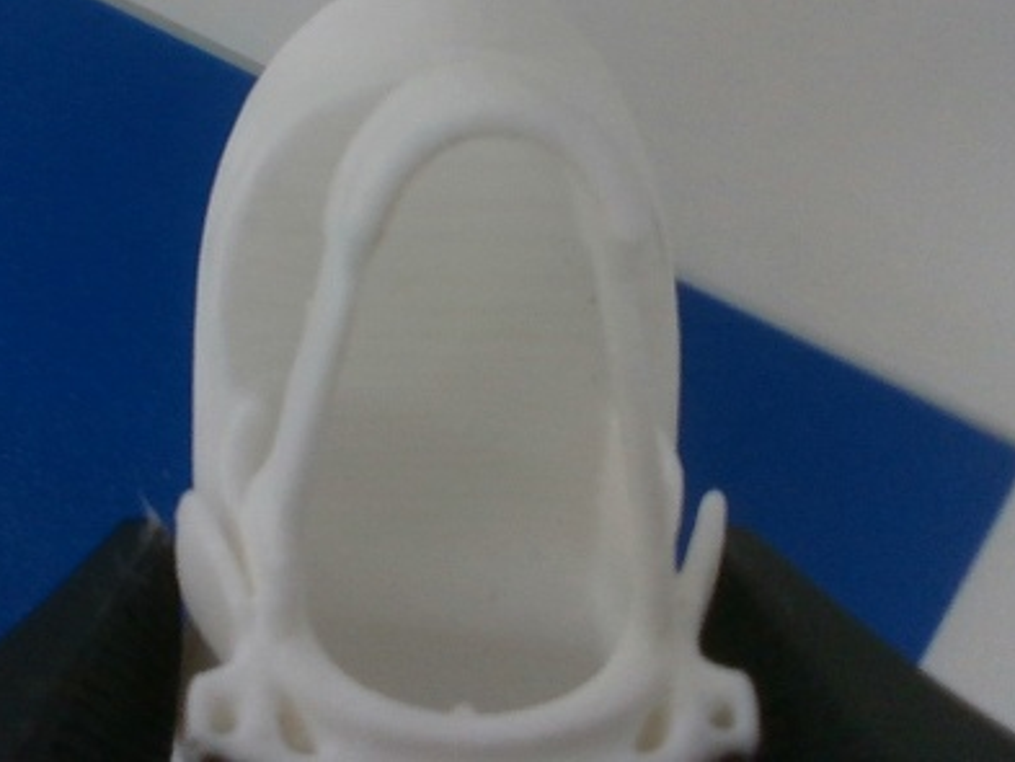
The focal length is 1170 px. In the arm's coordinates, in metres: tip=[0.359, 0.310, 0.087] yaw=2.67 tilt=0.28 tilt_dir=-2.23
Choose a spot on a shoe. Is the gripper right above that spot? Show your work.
Shoe: pixel (442, 386)
Where the gripper would land: (424, 606)
Gap right in the picture: about 0.003 m
Gap up in the picture: about 0.021 m
Picture right, in the arm's axes = (cos(yaw), sin(yaw)) = (cos(2.67), sin(2.67)) = (-0.891, 0.454)
Picture up, in the arm's axes = (-sin(yaw), cos(yaw)) = (-0.454, -0.891)
Move = gap right * picture right + gap up * picture up = 0.003 * (-0.891, 0.454) + 0.021 * (-0.454, -0.891) = (-0.012, -0.017) m
Target = tip + move = (0.359, 0.310) + (-0.012, -0.017) = (0.347, 0.293) m
Distance to move = sqrt((-0.012)^2 + (-0.017)^2) = 0.021 m
Lined up (within 0.02 m)? 0.021 >= 0.02, so no
